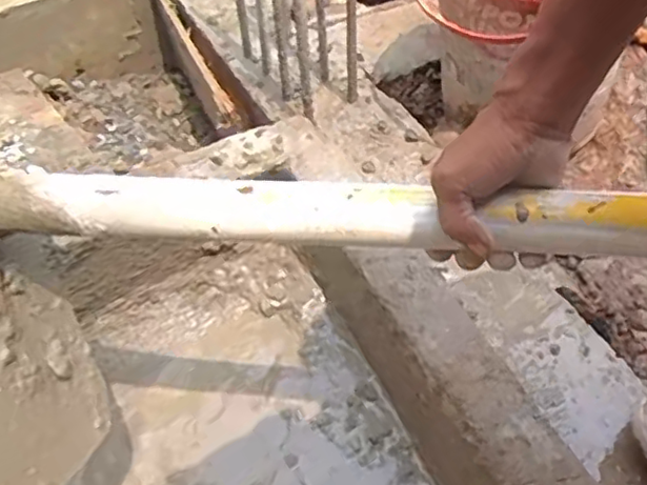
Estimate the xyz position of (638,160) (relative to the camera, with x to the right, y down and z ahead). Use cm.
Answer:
(49.3, -12.8, 99.4)

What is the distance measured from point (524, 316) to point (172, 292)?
45.2cm

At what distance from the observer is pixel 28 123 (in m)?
1.230

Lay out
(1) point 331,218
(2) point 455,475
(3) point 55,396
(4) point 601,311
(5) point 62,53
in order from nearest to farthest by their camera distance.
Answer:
1. (1) point 331,218
2. (3) point 55,396
3. (2) point 455,475
4. (4) point 601,311
5. (5) point 62,53

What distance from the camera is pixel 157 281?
2.942ft

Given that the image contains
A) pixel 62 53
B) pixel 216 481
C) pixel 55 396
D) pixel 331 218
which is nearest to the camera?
pixel 331 218

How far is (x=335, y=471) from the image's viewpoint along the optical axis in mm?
757

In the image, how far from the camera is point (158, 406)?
837 millimetres

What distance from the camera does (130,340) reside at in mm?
894

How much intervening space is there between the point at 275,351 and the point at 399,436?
0.191m

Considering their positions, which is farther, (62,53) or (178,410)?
(62,53)

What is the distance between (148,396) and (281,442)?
6.92 inches

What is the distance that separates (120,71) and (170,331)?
749 millimetres

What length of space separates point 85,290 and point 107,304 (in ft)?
0.143

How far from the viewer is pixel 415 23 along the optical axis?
117.2cm

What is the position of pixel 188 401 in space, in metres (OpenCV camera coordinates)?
(-0.152, 0.185, 0.835)

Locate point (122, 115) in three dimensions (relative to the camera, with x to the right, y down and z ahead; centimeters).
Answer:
(-38.8, -25.4, 139.2)

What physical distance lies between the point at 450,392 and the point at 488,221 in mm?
281

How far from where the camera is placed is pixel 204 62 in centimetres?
118.4

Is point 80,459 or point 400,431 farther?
point 400,431

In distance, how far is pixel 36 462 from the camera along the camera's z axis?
0.561 m

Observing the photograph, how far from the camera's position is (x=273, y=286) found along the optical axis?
35.89 inches

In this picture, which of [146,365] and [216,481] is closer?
[216,481]
